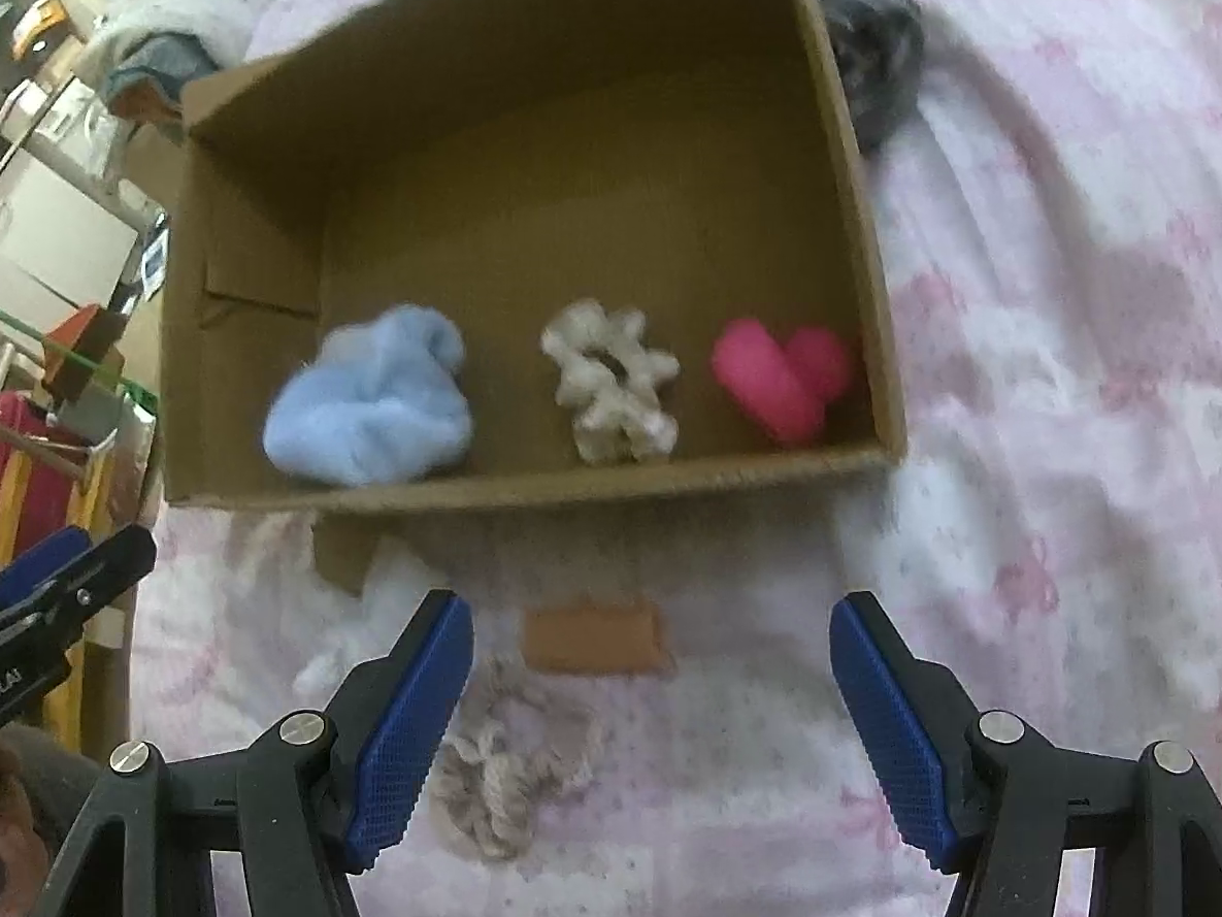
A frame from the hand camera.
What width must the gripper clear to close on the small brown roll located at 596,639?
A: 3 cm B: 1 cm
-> A
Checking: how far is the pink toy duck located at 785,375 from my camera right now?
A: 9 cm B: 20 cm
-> B
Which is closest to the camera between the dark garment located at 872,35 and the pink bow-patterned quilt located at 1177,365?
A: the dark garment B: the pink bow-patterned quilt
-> B
